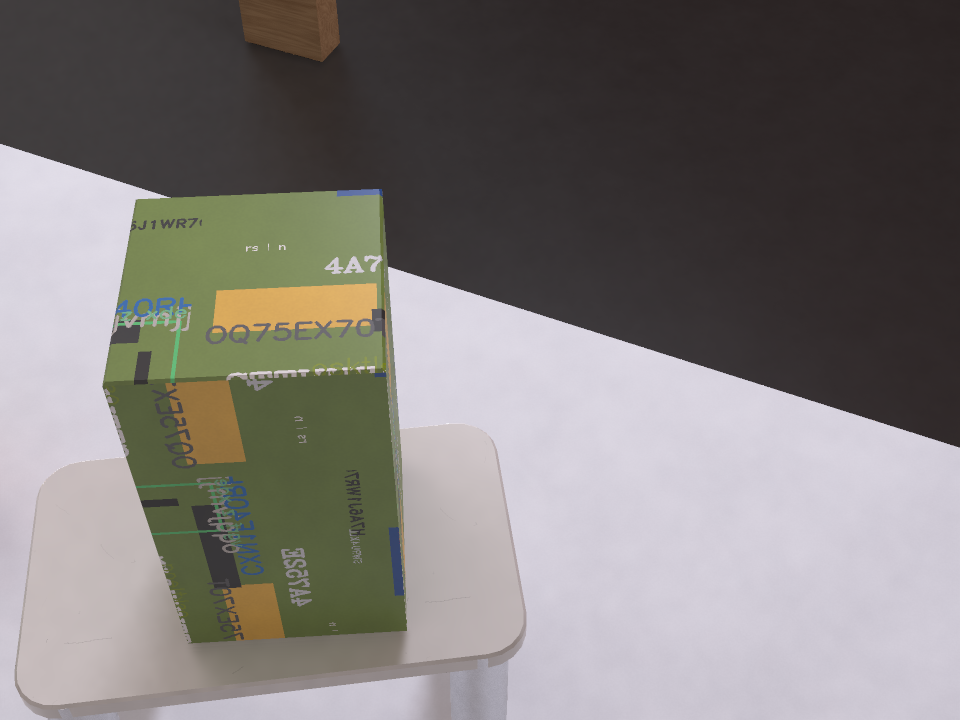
Query: Using depth, how far is the spot at pixel (16,600) from the box seen at (264,411)?
Result: approx. 30.0cm
Query: How much distance separates the camera from the box seen at (264,411)?
Result: approx. 32.3cm
Query: Check which of the spot at pixel (562,595) and the spot at pixel (284,335) is farther from the camera.
Result: the spot at pixel (562,595)
Query: Seen from the camera, which is farther off, the spot at pixel (758,174) or the spot at pixel (271,443)?
Result: the spot at pixel (758,174)
